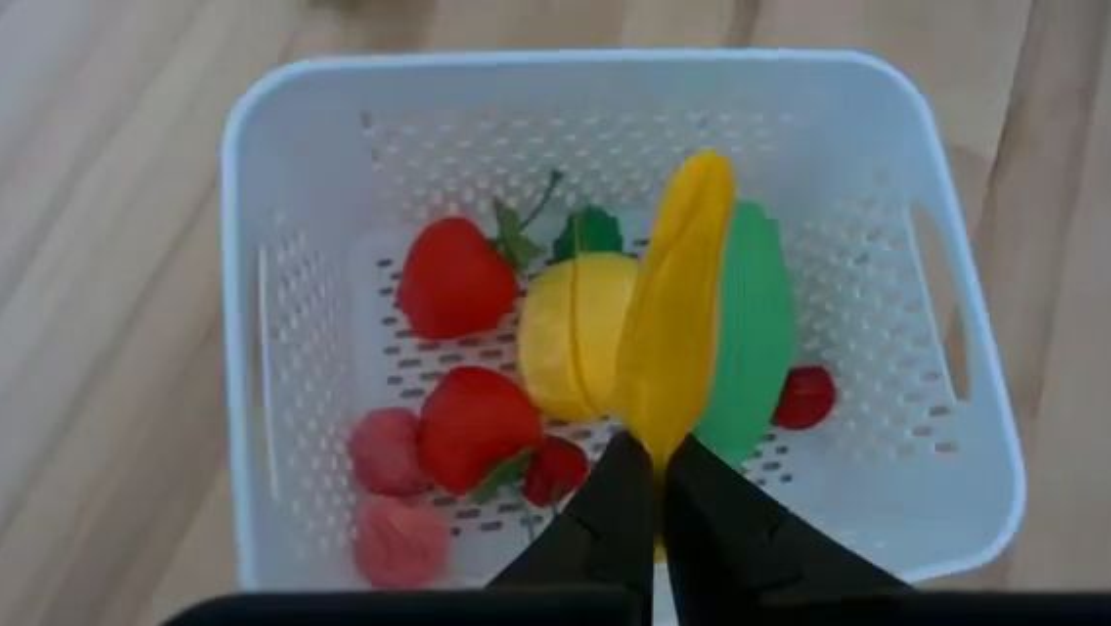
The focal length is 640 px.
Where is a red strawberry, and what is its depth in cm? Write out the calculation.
Location: (480, 413)
Edges: (419, 459), (520, 389)
Size in pixels = sqrt((520 - 419)**2 + (459 - 389)**2) = 123 px
Physical size ~ 4.1 cm
Distance from the camera = focal length * physical size / size in pixels = 640 * 4.1 / 123 = 21.3 cm
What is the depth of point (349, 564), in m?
0.198
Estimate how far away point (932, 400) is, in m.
0.200
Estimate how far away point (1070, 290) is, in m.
0.301
